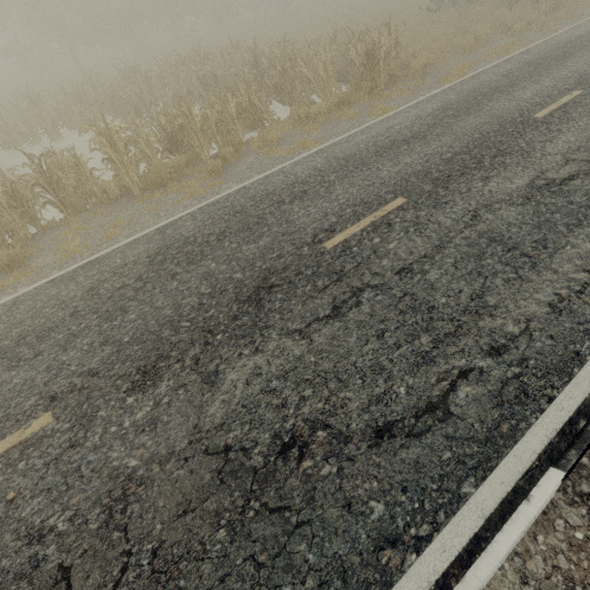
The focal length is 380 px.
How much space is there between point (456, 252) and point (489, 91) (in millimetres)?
7034

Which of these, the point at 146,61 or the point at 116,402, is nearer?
the point at 116,402

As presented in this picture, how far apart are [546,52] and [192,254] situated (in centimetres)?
1246

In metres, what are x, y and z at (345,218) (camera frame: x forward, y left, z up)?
(6.33, -0.87, 1.30)

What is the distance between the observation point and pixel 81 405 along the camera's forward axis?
4617mm

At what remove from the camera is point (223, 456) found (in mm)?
3748

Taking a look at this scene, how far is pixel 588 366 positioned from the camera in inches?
141

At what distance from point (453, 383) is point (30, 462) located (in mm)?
4432

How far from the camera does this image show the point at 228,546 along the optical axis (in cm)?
320

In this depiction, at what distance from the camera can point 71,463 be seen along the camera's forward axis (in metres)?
4.08

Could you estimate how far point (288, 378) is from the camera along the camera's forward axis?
13.8ft

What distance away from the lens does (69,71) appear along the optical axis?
3408 centimetres

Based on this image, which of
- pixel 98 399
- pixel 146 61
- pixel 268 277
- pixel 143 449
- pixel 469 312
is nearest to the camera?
pixel 143 449

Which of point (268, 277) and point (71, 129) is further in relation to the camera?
point (71, 129)

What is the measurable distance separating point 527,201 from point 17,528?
7.30 m

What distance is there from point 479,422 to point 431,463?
0.60 metres

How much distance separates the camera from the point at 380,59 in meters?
11.7

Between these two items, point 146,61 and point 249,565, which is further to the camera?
point 146,61

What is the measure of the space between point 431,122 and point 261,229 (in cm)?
526

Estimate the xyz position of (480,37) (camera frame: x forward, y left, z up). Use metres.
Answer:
(13.84, -7.22, 10.00)

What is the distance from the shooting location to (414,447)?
341 centimetres

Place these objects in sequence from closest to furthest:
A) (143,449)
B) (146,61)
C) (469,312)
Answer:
(143,449) → (469,312) → (146,61)

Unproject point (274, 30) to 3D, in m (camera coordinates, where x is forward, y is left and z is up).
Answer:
(28.23, 1.50, 20.21)
